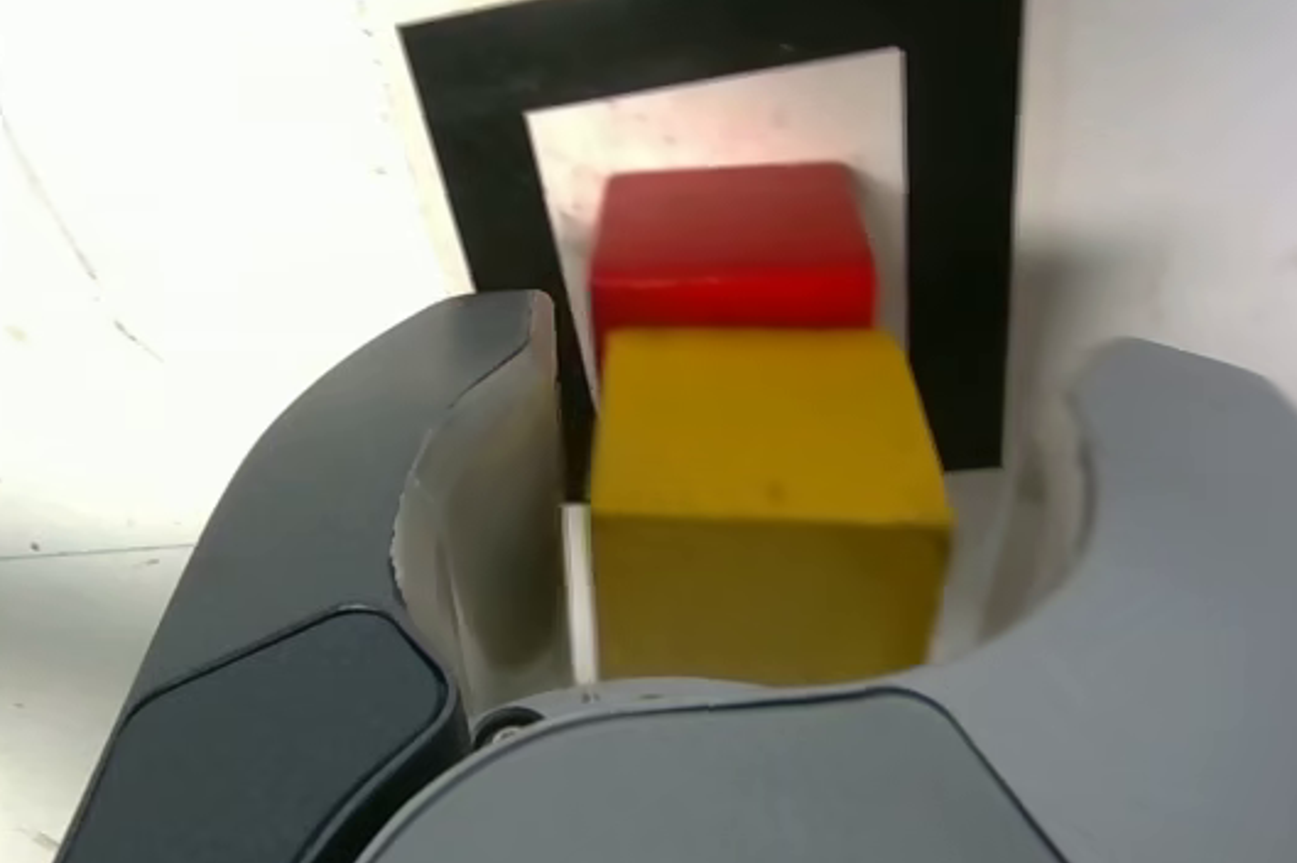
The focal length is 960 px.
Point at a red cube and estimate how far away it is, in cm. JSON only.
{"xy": [756, 243], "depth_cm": 14.0}
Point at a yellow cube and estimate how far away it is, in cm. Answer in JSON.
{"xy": [773, 518], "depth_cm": 10.8}
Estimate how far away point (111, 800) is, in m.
0.06
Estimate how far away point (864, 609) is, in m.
0.11
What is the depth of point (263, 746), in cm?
6.6
